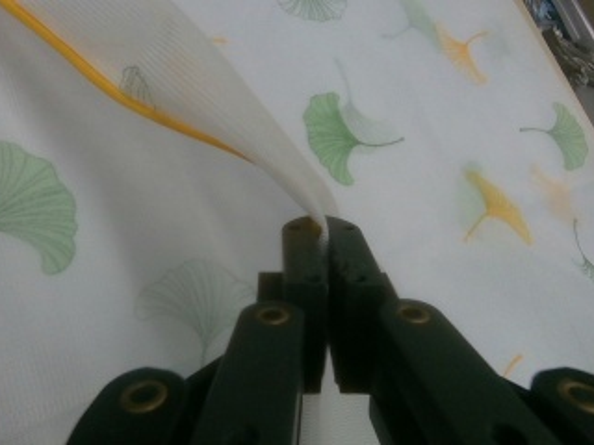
Which is closer to where the photo was taken from, the surface at 225,43 or the surface at 95,184?
the surface at 95,184
What's the depth of the surface at 500,65 in this frame? Give it in cm.
31 centimeters
If I'm looking through this camera, how far away is the surface at 444,34? Give it in cm.
29 centimeters
